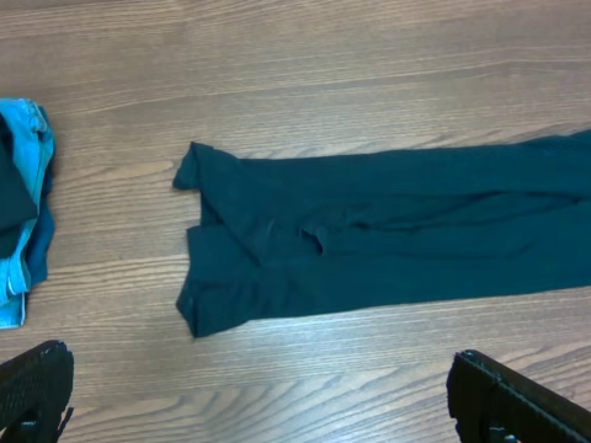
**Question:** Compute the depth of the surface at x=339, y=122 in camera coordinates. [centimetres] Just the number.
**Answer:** 54.3

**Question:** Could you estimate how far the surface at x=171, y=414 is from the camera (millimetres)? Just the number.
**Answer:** 437

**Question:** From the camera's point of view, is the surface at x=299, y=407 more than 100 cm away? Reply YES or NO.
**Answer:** NO

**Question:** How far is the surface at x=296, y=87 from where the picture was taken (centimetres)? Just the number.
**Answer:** 54.9

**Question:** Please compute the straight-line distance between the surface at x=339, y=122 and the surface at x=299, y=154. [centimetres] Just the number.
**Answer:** 7.1

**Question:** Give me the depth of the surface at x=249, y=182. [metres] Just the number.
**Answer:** 0.494

